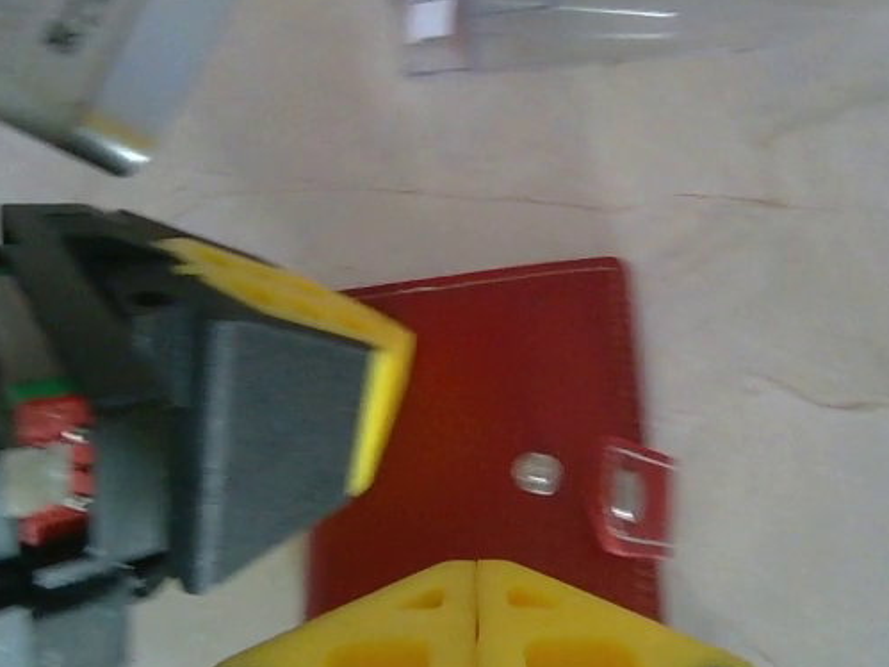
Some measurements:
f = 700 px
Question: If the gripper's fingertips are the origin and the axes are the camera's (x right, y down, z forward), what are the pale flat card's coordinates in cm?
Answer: -5.0, -7.5, -0.3

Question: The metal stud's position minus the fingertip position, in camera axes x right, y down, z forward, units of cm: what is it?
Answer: 1.5, -0.1, 8.0

